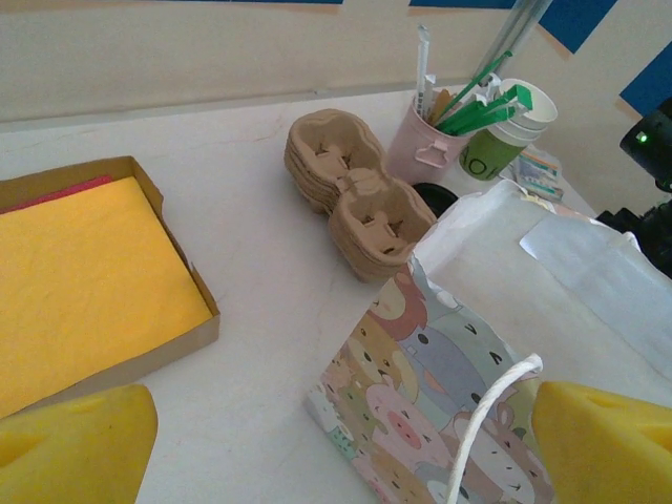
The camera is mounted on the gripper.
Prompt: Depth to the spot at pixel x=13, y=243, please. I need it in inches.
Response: 15.0

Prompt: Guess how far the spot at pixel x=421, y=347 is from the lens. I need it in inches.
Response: 8.2

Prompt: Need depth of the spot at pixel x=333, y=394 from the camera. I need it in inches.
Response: 12.6

